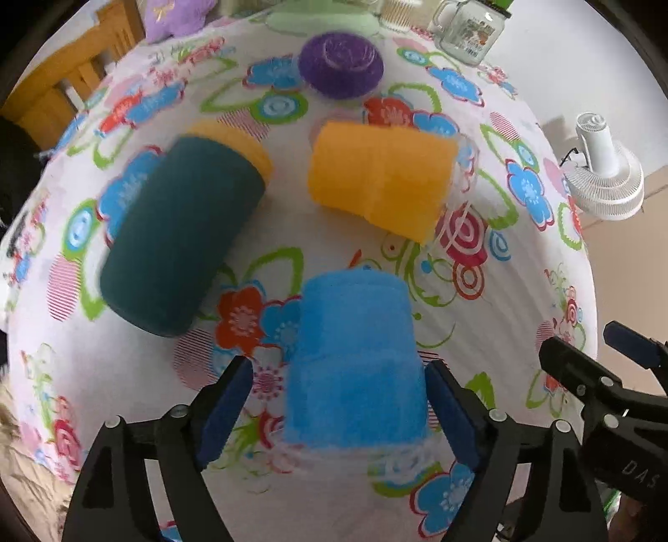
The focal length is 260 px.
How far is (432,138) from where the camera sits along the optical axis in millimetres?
108

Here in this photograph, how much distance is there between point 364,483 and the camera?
0.438 feet

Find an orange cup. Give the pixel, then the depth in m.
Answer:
(380,175), 0.113 m

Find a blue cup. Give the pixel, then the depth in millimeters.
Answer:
[355,367], 89 millimeters

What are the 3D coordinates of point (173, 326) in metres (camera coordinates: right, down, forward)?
(-0.078, 0.017, 0.104)

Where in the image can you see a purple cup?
(340, 64)

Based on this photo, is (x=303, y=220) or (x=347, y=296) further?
(x=303, y=220)

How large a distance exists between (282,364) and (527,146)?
1.219 ft

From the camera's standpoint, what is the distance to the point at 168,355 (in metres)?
0.132

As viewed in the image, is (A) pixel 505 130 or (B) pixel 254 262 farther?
(A) pixel 505 130

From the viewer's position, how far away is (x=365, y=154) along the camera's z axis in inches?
4.42

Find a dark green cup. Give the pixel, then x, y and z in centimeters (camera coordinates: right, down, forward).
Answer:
[180, 237], at (-7.1, -2.4, 9.9)

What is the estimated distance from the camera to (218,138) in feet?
0.329

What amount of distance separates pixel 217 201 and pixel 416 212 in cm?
9.5

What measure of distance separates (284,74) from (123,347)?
0.278m

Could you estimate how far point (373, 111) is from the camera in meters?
0.188

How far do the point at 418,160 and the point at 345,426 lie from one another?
117mm

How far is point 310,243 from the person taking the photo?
15.7cm

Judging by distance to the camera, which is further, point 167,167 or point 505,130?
point 505,130

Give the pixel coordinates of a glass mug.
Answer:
(469, 29)

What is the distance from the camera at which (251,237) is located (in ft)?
0.500

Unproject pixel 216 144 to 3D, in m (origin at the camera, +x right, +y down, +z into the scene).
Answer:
(-0.058, -0.071, 0.100)
